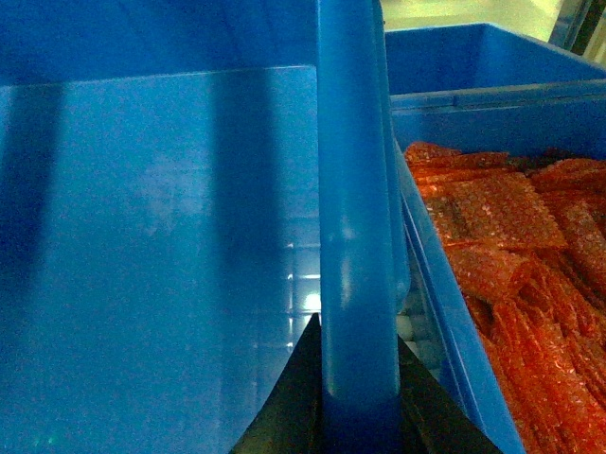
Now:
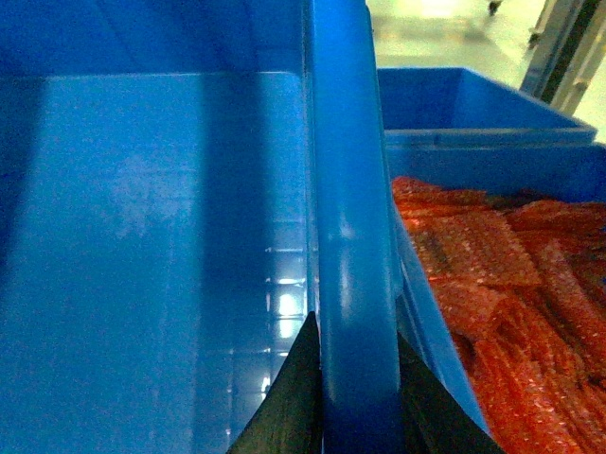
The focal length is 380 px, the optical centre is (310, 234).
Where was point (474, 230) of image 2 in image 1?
[495, 193]
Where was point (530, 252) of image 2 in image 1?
[555, 213]
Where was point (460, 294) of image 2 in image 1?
[479, 259]
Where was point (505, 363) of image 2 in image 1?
[524, 326]
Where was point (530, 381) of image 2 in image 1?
[551, 343]
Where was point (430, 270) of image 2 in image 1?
[448, 235]
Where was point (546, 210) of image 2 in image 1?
[574, 169]
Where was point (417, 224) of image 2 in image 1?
[435, 190]
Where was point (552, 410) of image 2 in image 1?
[572, 370]
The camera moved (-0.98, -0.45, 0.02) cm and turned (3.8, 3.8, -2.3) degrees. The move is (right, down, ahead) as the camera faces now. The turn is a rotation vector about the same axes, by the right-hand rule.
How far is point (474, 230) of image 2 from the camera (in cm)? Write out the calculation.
Match in image 1: (495, 193)
Lens distortion: small
Without the rotation = (495, 193) rotated by (-3.8, -3.8, 2.3) degrees = (465, 226)
Shift in x = 465 - 474 = -9 px, too small to triangulate
Estimated depth ≈ 43.5 cm
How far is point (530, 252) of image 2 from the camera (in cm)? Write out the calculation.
Match in image 1: (555, 213)
Lens distortion: small
Without the rotation = (555, 213) rotated by (-3.8, -3.8, 2.3) degrees = (521, 248)
Shift in x = 521 - 530 = -9 px, too small to triangulate
Estimated depth ≈ 42.2 cm
